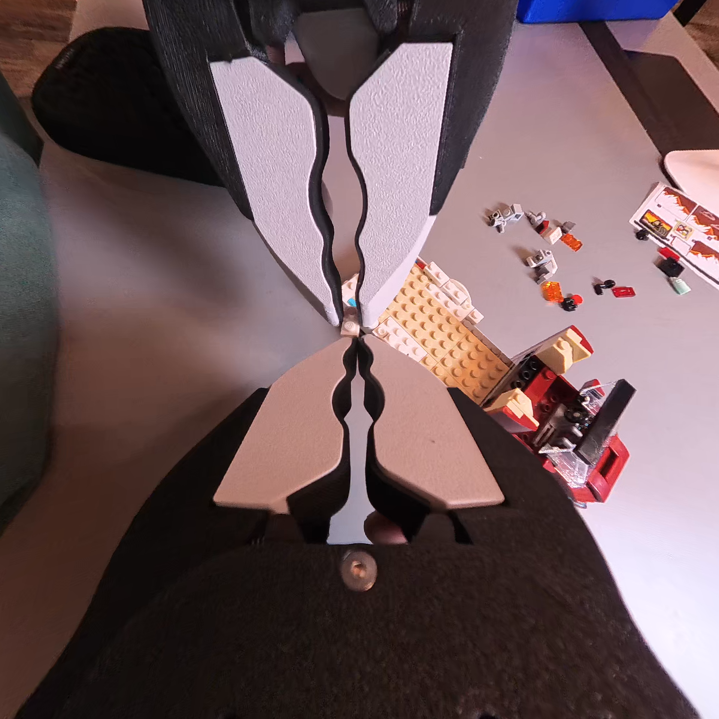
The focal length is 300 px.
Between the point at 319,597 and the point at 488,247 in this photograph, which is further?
the point at 488,247

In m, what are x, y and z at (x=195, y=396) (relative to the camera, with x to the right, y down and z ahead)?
(-0.093, 0.021, 0.170)

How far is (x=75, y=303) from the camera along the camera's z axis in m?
0.177

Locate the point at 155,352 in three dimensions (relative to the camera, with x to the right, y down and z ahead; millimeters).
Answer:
(-118, -4, 175)

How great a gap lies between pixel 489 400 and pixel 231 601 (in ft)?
0.483

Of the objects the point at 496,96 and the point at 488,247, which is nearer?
the point at 488,247

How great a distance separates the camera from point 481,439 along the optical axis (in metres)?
0.078

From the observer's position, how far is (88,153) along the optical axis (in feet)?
0.685

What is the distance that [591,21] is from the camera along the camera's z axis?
0.405 meters

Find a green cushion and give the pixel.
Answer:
(19, 311)

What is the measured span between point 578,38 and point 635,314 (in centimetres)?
40.3

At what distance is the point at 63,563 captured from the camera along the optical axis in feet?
0.448

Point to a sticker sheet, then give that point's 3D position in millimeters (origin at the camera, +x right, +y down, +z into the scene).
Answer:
(680,229), at (303, -122, 285)

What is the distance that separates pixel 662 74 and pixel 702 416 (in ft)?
1.509

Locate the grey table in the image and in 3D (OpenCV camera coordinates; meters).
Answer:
[155,272], at (-0.129, -0.055, 0.191)

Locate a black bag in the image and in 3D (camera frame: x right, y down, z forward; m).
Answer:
[109, 101], at (-0.171, -0.177, 0.206)

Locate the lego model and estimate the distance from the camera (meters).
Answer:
(439,330), 0.186 meters

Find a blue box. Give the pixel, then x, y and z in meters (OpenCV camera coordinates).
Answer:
(583, 9), at (0.285, -0.445, 0.384)

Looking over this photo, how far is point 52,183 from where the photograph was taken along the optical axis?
201 millimetres

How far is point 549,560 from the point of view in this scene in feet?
0.178

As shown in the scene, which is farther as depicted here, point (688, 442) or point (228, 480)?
point (688, 442)

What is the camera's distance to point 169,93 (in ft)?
0.713

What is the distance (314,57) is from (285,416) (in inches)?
4.43
